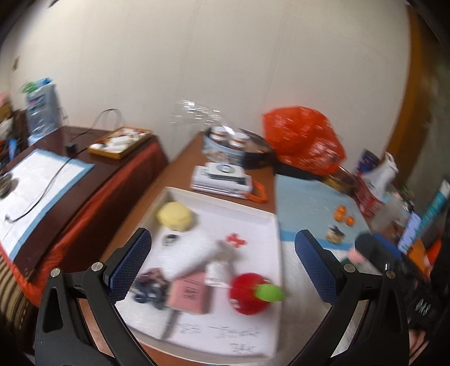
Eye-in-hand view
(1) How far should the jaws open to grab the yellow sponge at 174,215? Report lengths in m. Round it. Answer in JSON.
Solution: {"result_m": 0.07}
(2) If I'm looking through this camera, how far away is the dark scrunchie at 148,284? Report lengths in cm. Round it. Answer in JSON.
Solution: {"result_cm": 21}
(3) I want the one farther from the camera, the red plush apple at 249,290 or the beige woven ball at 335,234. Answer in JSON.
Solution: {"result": "beige woven ball"}
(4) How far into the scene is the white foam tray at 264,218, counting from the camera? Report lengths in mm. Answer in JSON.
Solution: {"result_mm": 380}
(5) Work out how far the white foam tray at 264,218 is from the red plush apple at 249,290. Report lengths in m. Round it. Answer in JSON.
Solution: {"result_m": 0.19}
